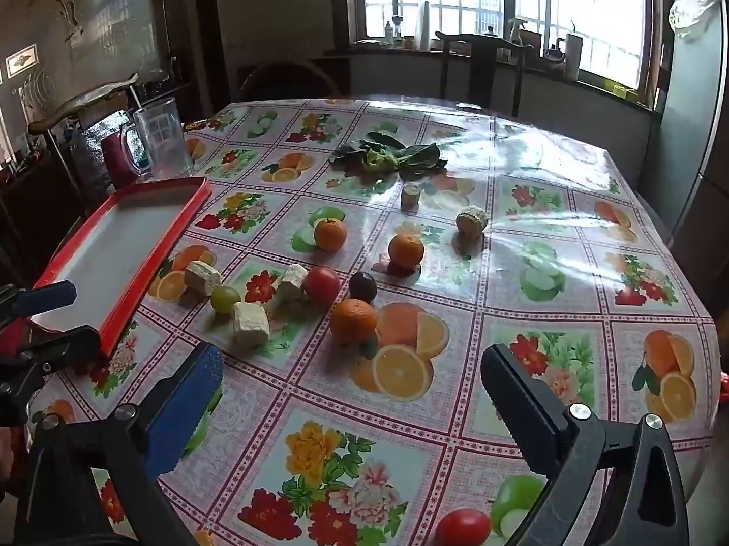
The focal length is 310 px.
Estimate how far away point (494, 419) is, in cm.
18.4
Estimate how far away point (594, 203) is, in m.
0.346
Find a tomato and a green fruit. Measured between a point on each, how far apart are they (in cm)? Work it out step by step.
Tomato: at (321, 285), depth ~ 26.5 cm
Green fruit: at (521, 491), depth ~ 13.7 cm
Offset across the image ~ 18.7 cm
Depth offset = 26.5 - 13.7 = 12.8 cm
Straight-line distance = sqrt(offset across the image**2 + depth offset**2) = sqrt(18.7**2 + 12.8**2) = 22.7 cm
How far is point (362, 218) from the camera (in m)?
0.372
